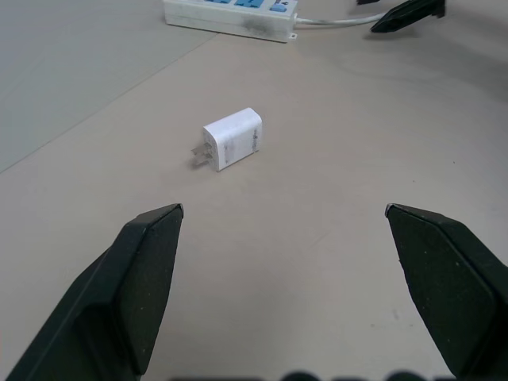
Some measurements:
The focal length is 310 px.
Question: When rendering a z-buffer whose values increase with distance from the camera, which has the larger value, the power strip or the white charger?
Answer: The power strip

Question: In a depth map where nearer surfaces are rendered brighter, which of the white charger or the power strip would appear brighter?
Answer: The white charger

